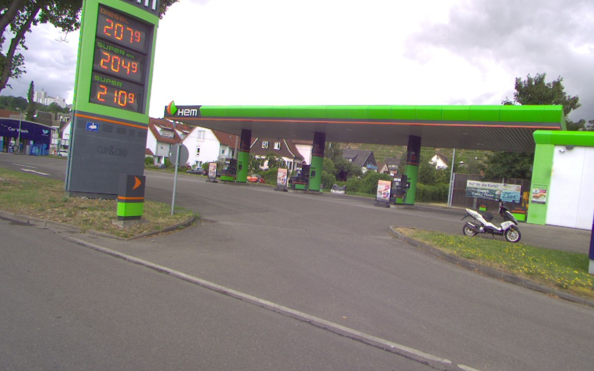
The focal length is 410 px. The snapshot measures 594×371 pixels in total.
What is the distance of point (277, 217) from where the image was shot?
13.7m

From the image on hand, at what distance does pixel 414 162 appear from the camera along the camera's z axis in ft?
84.4

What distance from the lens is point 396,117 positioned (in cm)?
2197

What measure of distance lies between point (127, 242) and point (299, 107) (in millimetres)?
18705

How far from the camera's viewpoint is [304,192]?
28.6 meters

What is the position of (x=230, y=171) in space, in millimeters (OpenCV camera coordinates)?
(-5333, -1032, 33588)

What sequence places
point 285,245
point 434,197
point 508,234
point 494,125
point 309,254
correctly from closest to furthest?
point 309,254 < point 285,245 < point 508,234 < point 494,125 < point 434,197

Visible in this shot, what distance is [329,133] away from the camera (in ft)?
97.5

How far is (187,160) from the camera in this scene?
11.1 meters

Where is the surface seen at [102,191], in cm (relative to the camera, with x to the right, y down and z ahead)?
(-547, 17, 1204)

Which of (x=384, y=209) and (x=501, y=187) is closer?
(x=384, y=209)

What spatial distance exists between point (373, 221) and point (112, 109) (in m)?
9.18

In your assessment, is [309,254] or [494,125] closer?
[309,254]

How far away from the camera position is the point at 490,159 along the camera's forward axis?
3980cm

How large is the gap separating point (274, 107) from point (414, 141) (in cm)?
943

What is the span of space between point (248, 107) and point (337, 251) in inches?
825

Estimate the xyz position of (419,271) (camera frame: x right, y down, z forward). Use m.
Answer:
(2.40, 1.64, 7.76)

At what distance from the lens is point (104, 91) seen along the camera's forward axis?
12062mm

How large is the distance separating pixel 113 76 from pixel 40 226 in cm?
496

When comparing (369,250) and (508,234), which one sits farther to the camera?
(508,234)

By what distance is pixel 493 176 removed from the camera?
3794cm

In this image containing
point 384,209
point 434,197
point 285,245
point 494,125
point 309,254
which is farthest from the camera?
point 434,197

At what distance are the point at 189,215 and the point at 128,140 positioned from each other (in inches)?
116
